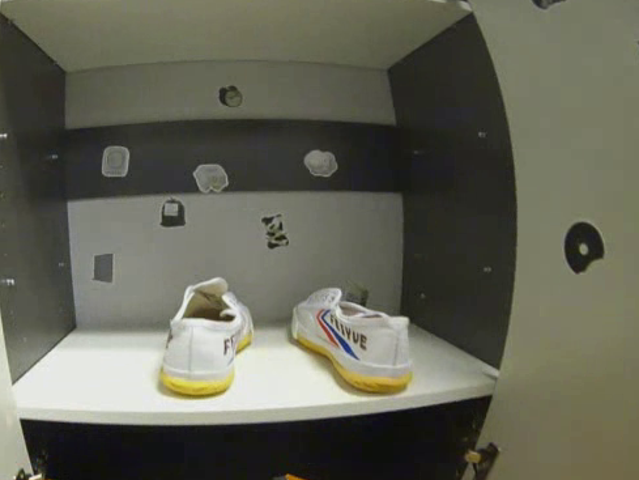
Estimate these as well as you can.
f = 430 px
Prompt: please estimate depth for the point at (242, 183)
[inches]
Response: Approximately 22.4 in

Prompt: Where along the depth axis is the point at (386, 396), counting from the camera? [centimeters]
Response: Approximately 34.2 cm

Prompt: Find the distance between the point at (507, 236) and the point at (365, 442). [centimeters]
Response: Approximately 37.5 cm

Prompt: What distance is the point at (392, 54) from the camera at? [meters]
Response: Approximately 0.548 m

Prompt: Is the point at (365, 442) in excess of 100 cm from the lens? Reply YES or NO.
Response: NO

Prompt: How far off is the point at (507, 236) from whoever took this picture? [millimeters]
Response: Approximately 382 mm

